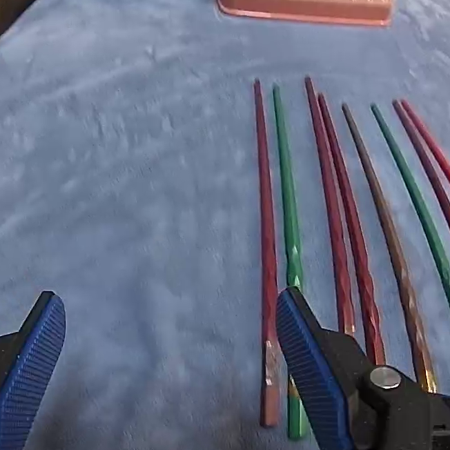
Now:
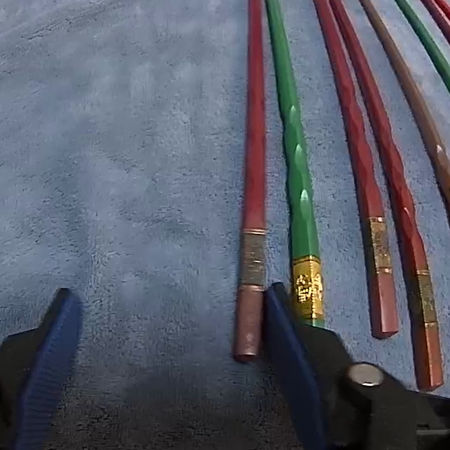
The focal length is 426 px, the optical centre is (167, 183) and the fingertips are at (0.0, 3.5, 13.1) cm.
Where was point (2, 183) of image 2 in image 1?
[89, 301]
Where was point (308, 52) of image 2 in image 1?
[310, 197]
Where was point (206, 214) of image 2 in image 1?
[232, 326]
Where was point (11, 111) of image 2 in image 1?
[91, 247]
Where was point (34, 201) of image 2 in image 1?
[114, 315]
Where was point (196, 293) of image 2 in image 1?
[225, 380]
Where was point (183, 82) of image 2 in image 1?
[218, 227]
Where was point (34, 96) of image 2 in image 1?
[108, 236]
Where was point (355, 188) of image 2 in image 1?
[337, 305]
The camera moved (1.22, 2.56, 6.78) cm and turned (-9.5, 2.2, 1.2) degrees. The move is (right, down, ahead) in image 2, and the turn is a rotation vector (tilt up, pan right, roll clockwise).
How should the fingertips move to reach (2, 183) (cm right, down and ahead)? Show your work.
In image 1: (89, 301)
Lens distortion: too large to triangulate
Depth by eye ≈ 14.2 cm
Right of the camera ≈ -5.8 cm
Down from the camera ≈ 0.0 cm
From the fingertips = (right, down, depth) - fingertips = (-5.8, 0.0, 14.2) - (0.0, 3.5, 13.1) = (-5.8, -3.5, 1.1) cm
Between the fingers? no
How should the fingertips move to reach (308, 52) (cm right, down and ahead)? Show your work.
In image 1: (310, 197)
Lens distortion: too large to triangulate
Depth by eye ≈ 17.7 cm
Right of the camera ≈ 6.3 cm
Down from the camera ≈ -5.9 cm
From the fingertips = (right, down, depth) - fingertips = (6.3, -5.9, 17.7) - (0.0, 3.5, 13.1) = (6.3, -9.4, 4.6) cm
Between the fingers? no
